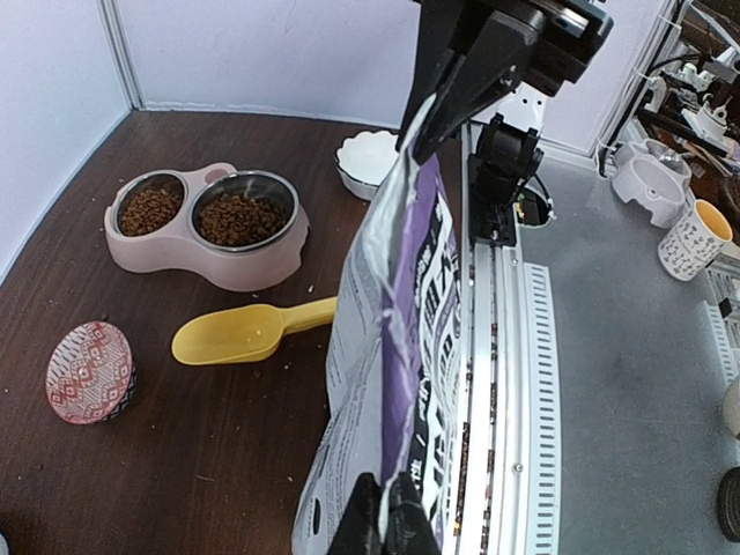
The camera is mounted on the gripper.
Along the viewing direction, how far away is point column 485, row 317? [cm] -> 46.7 centimetres
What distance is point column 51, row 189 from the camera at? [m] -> 0.524 metres
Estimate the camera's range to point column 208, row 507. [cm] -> 31.9 centimetres
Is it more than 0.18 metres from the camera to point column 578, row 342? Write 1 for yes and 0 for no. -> 1
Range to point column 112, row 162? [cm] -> 57.5 centimetres
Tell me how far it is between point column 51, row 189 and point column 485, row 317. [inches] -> 30.3 inches
